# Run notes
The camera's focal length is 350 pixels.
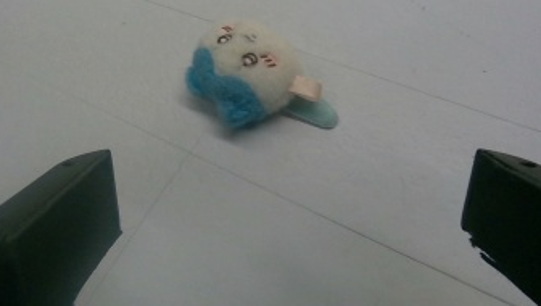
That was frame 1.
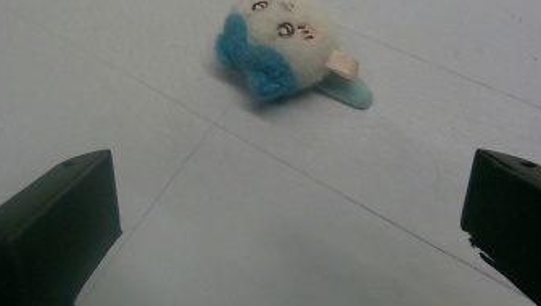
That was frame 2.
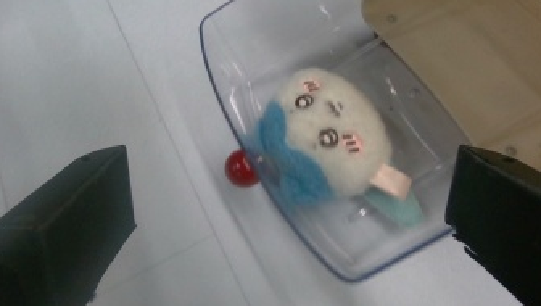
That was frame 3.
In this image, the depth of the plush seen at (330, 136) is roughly 15 cm.
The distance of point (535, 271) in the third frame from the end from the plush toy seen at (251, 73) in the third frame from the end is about 14 cm.
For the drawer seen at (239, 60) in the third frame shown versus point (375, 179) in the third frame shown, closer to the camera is point (375, 179) in the third frame shown.
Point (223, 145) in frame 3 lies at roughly 19 cm from the camera.
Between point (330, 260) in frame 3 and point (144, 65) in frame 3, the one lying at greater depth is point (144, 65) in frame 3.
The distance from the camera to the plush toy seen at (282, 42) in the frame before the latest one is 17 cm.
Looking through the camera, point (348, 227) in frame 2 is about 16 cm away.
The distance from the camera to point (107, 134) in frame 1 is 20 cm.
